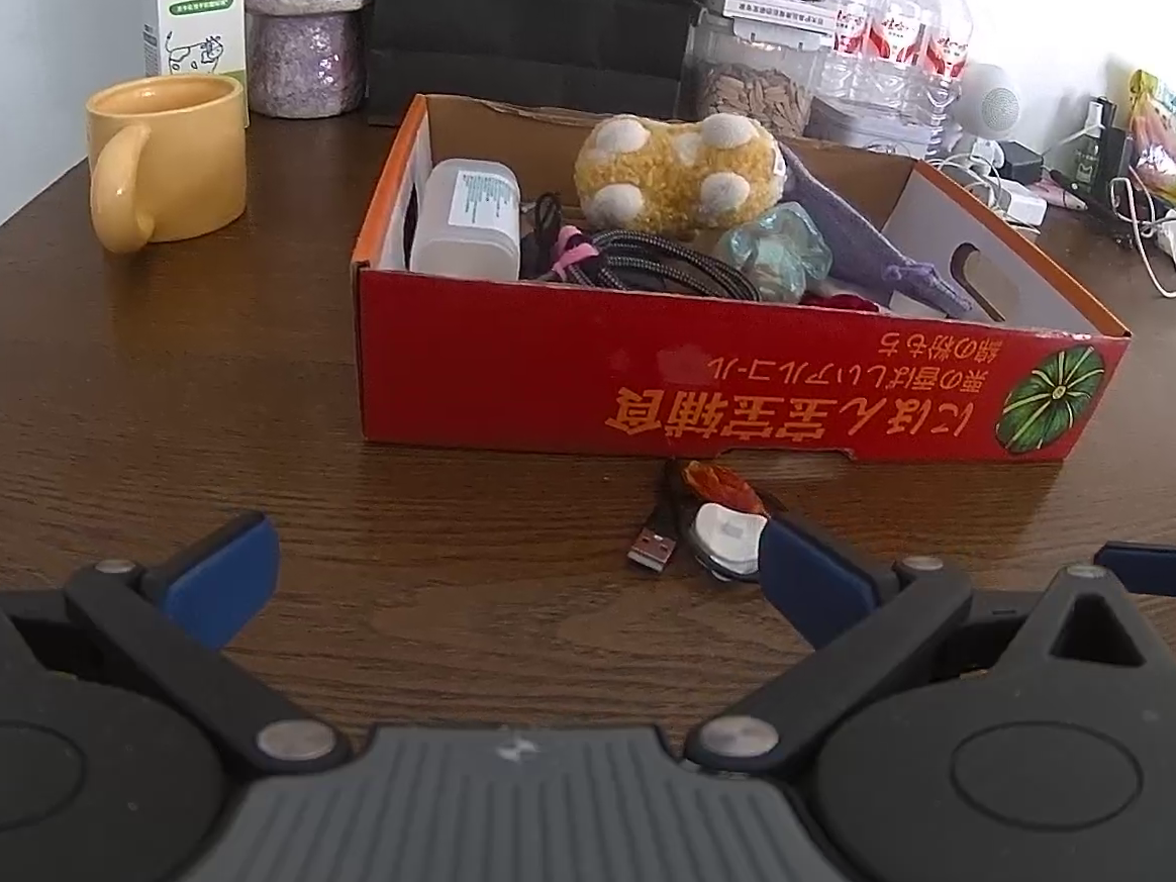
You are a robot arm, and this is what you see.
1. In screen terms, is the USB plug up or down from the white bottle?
down
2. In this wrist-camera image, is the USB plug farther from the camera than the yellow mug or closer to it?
closer
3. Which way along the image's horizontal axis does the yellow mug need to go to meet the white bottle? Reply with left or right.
right
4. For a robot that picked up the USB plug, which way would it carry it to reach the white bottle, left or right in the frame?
left
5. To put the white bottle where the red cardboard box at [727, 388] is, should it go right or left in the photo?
right
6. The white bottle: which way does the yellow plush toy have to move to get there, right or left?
left
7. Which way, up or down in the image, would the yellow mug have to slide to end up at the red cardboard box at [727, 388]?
down
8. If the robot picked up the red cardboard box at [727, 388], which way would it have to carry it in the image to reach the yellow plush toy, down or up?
up
